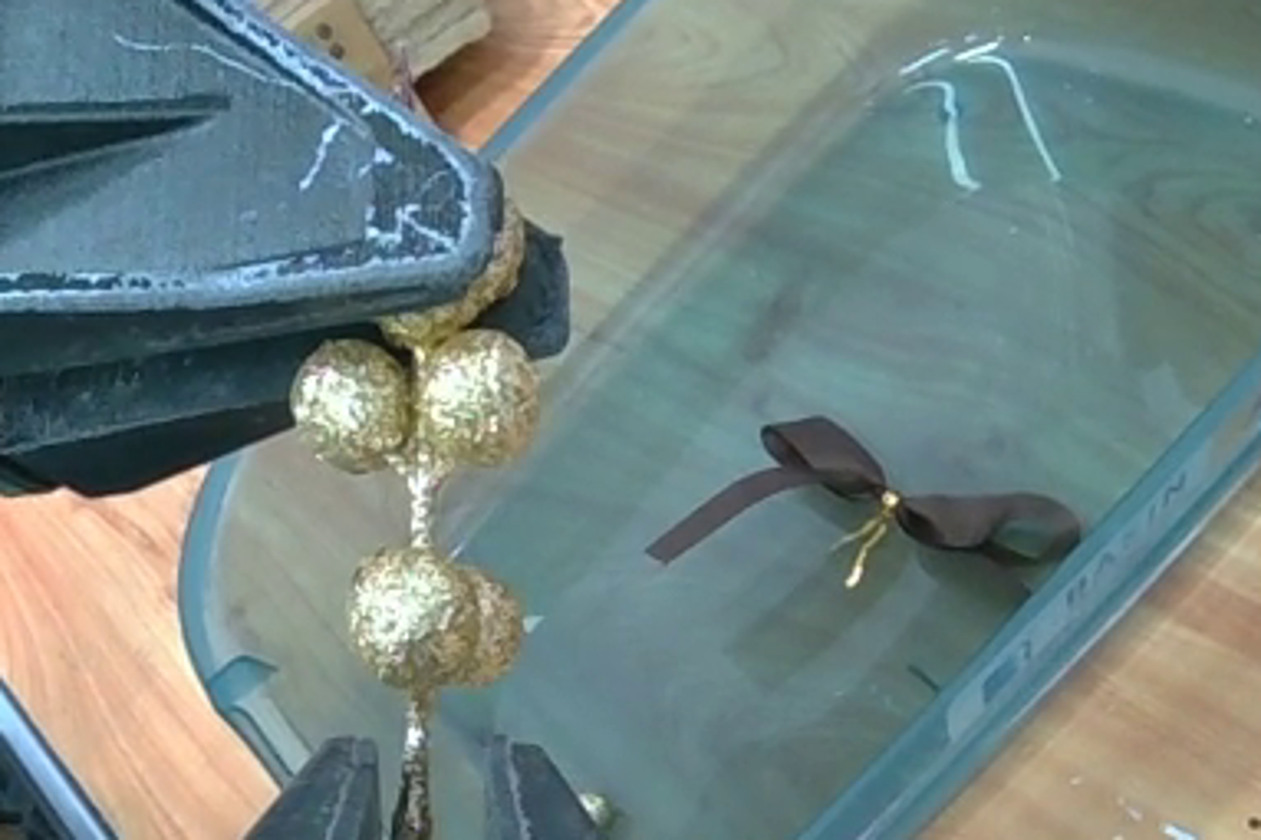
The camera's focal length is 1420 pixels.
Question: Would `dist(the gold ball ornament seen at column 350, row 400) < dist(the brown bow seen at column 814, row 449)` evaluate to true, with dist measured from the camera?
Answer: yes

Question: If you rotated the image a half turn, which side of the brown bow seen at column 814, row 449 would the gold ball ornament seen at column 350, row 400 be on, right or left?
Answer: right

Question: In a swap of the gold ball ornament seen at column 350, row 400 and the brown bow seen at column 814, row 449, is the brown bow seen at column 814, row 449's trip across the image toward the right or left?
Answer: left

